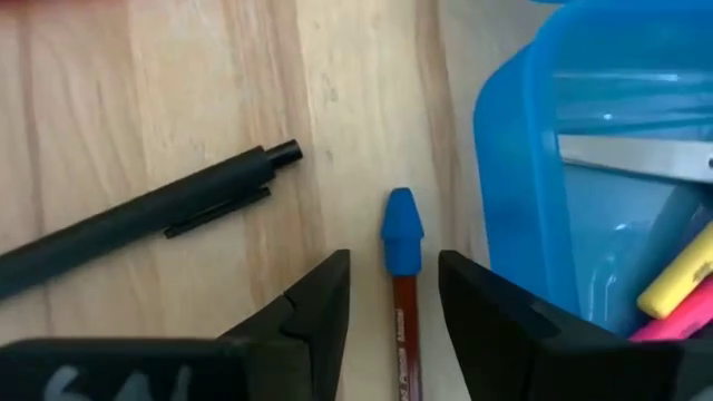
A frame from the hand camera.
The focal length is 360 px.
Q: Exchanging the dark pen located at (196, 199) with the yellow pen located at (689, 269), does the yellow pen located at (689, 269) travel toward the image's right or left side?
A: left B: right
A: A
Q: In image pixel coordinates, with x growing rightward, does the dark pen located at (196, 199) have a larger x value than the yellow pen located at (689, 269)?
A: no B: yes
A: A
